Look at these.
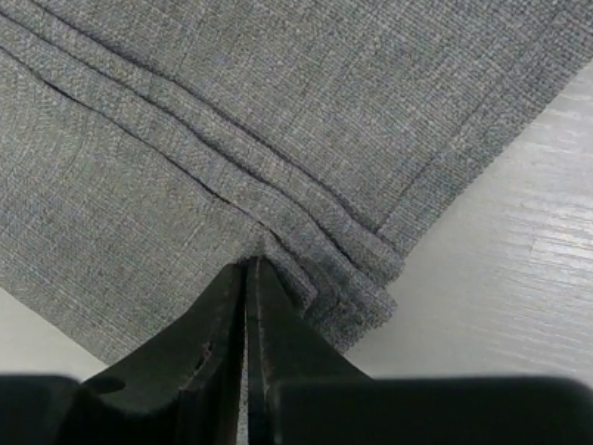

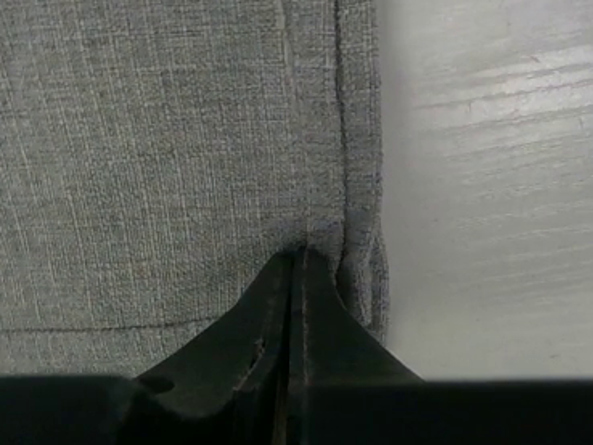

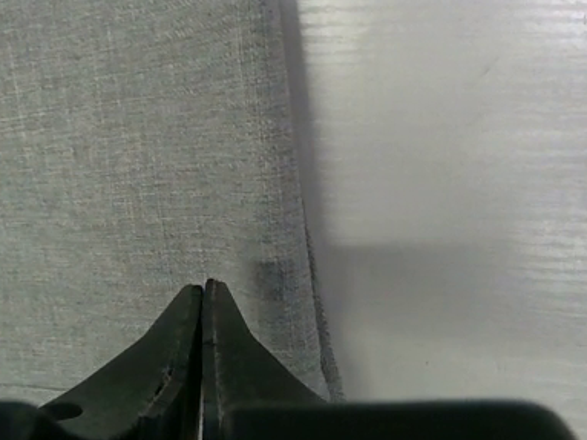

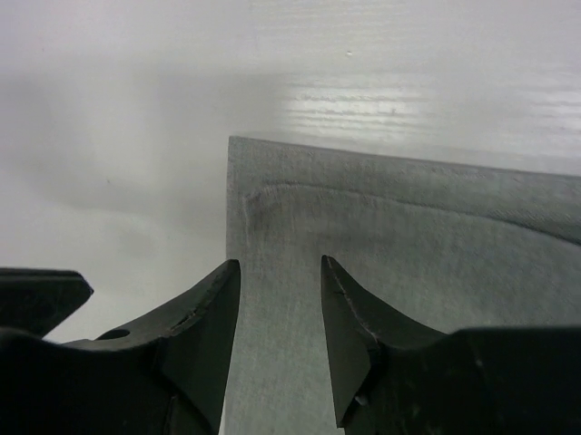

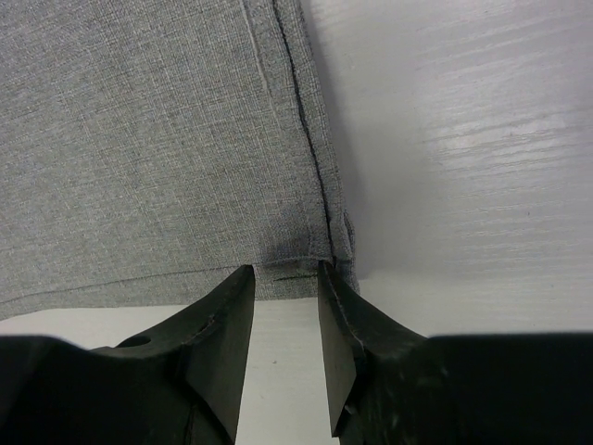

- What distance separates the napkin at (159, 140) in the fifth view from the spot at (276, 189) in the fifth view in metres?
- 0.050m
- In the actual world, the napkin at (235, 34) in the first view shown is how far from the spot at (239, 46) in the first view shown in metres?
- 0.003m
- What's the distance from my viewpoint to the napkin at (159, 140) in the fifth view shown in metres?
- 0.143m
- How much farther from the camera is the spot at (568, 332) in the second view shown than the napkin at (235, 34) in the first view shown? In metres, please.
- 0.027m
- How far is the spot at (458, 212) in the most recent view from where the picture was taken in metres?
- 0.134m
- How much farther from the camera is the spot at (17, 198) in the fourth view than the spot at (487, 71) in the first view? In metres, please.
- 0.181m
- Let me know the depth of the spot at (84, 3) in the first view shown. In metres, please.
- 0.132m
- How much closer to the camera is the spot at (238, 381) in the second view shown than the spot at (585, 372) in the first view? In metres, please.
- 0.063m
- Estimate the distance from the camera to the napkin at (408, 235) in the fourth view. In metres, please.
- 0.169m
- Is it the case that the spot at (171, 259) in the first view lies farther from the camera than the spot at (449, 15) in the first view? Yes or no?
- Yes
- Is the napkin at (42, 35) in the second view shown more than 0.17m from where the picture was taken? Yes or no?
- No
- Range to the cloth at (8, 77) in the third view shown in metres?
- 0.181m
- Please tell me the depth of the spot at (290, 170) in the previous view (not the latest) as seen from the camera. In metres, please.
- 0.188m
